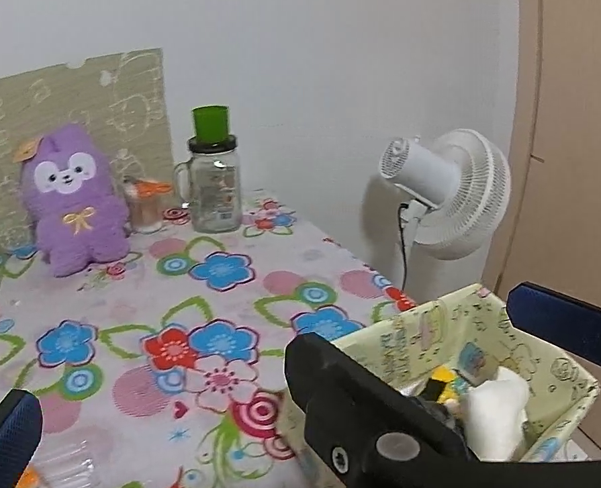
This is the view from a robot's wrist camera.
Can you tell how far the surface at (36, 191) is from the camera?
482mm
Can you tell how far the surface at (235, 201) is from the camera?
609mm
Can you tell how far the surface at (195, 198) is from the camera?
595mm
Can you tell how far the surface at (497, 260) is from the camera?
1330mm
Can you tell how far the surface at (20, 99) is from the camera?
487mm
Can you tell how far the surface at (209, 18) is from the camera?
604mm
